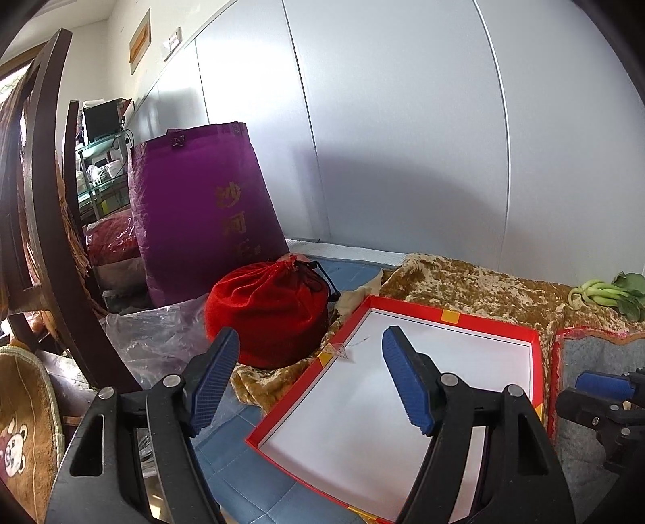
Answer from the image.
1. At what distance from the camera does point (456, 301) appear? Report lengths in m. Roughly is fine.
0.34
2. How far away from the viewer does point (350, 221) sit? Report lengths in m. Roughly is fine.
0.54
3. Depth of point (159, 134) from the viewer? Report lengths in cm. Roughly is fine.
89
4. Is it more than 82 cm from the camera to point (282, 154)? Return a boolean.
false
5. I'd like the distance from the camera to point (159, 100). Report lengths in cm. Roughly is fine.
77
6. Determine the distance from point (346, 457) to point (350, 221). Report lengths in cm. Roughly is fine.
46
